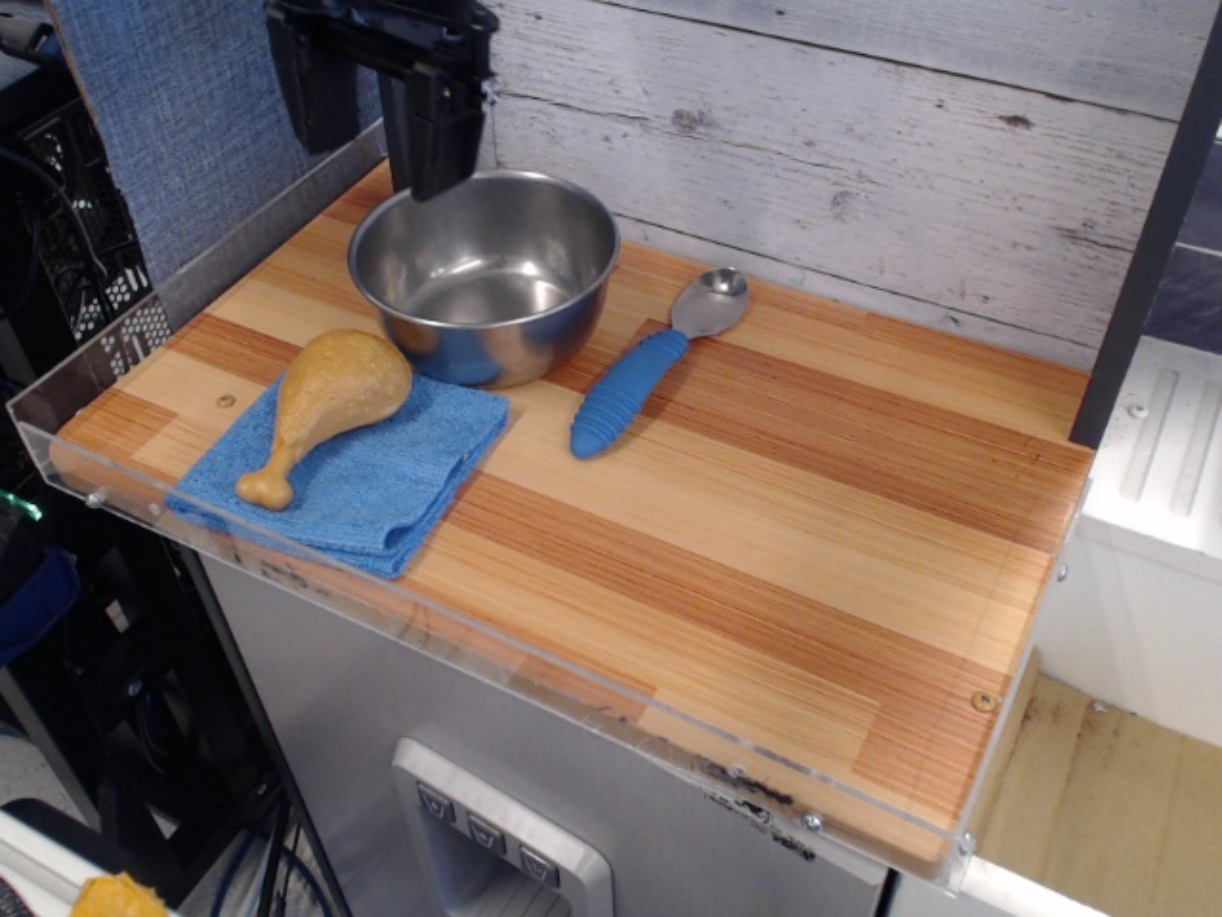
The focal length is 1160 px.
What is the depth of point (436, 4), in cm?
37.8
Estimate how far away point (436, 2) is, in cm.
38.0
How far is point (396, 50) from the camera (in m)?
0.39
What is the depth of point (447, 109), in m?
0.39
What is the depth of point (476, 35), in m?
0.37
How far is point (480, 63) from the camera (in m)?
0.38
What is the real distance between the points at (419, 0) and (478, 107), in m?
0.04
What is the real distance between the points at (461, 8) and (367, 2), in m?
0.03
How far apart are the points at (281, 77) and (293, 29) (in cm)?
2.2
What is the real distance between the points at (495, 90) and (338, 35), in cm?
6.4
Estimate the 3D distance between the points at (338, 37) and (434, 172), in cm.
5.9
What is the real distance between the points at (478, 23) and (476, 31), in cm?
0.3
